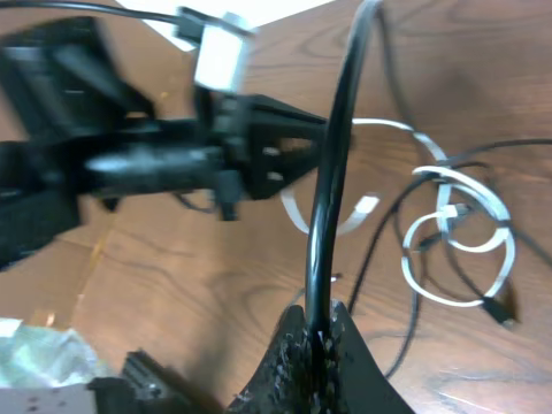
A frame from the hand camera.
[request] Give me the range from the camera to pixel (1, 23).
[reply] about 33.6 in
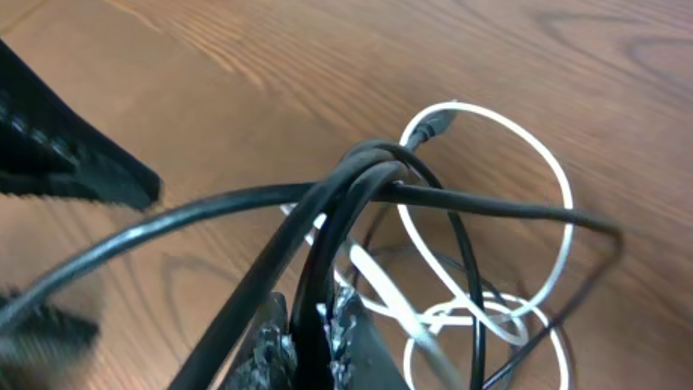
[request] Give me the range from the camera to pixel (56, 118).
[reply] about 5.4 in
